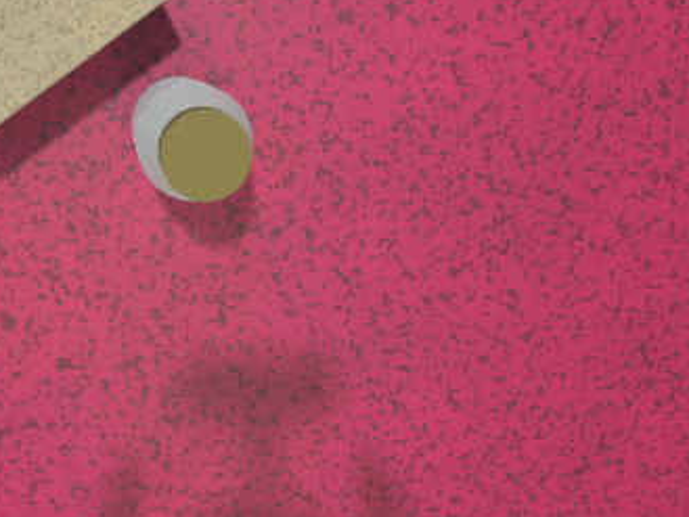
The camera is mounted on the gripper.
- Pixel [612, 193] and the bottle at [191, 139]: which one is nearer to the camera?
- The bottle at [191, 139]
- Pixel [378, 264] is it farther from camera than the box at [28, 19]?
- Yes
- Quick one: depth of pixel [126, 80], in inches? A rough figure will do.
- 14 inches
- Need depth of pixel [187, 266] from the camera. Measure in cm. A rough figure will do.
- 39 centimeters
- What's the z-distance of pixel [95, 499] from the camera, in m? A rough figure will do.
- 0.41 meters
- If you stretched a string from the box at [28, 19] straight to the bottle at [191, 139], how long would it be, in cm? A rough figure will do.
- 9 centimeters
